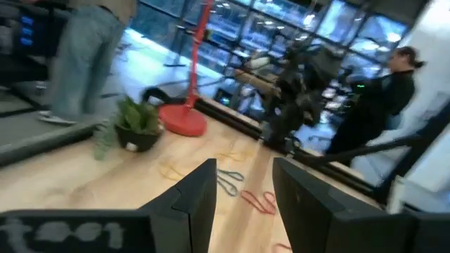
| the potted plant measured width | 4 inches |
